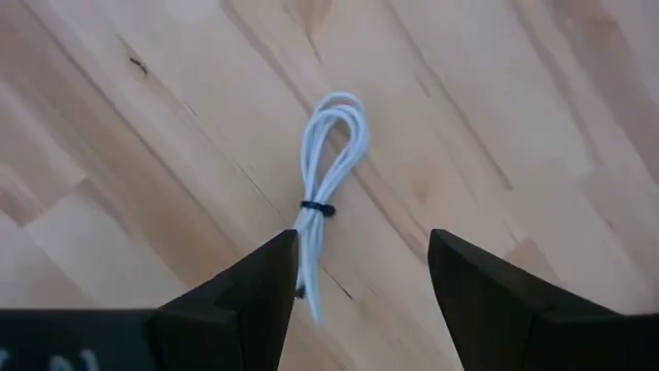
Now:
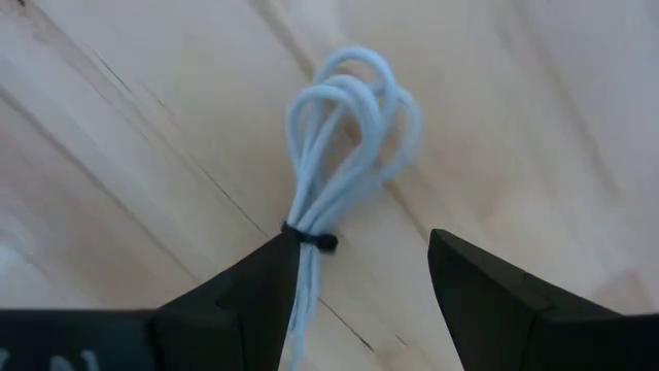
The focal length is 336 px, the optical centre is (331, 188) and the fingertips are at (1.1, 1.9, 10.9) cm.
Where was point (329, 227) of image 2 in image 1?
[327, 201]
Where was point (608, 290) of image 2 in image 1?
[517, 254]
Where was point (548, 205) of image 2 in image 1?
[464, 191]
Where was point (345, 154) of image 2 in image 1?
[332, 155]
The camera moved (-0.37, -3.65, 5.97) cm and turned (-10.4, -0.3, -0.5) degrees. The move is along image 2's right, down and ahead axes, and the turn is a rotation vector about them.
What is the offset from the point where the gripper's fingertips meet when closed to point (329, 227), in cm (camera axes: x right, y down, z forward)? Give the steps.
Same point in image 1: (327, 201)
Lens distortion: small
Corrected for the turn = (327, 201) rotated by (10.4, 0.3, 0.5) degrees = (329, 140)
Parallax in y = 140 − 227 = -87 px
Pixels from centre = 140 − 188 = -48 px
Depth = (focal length × move down − pixels from centre × move ahead) ÷ parallax = (336 × (-3.65) − (-48) × 5.97) ÷ (-87) = (-1226.4 − (-286.56)) ÷ (-87) = -939.84 ÷ (-87) = 10.8 cm
Right of the camera = (x − centre x) × depth ÷ focal length = (329 − 331) × 10.8 ÷ 336 = -0.1 cm
Down from the camera = (y − centre y) × depth ÷ focal length = (227 − 188) × 10.8 ÷ 336 = 1.3 cm
Offset = (right, down, depth) − fingertips = (-0.1, 1.3, 10.8) − (1.1, 1.9, 10.9) = (-1.2, -0.6, -0.1) cm
Between the fingers? yes
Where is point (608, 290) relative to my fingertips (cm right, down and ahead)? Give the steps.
Same point in image 1: (517, 254)
Lens distortion: small
Corrected for the turn = (517, 254) rotated by (10.4, 0.3, 0.5) degrees = (515, 194)
Parallax in y = 194 − 290 = -96 px
Pixels from centre = 194 − 188 = 6 px
Depth = (focal length × move down − pixels from centre × move ahead) ÷ parallax = (336 × (-3.65) − 6 × 5.97) ÷ (-96) = (-1226.4 − 35.82) ÷ (-96) = -1262.22 ÷ (-96) = 13.1 cm
Right of the camera = (x − centre x) × depth ÷ focal length = (608 − 331) × 13.1 ÷ 336 = 10.8 cm
Down from the camera = (y − centre y) × depth ÷ focal length = (290 − 188) × 13.1 ÷ 336 = 4.0 cm
Offset = (right, down, depth) − fingertips = (10.8, 4.0, 13.1) − (1.1, 1.9, 10.9) = (9.7, 2.1, 2.2) cm
Between the fingers? no
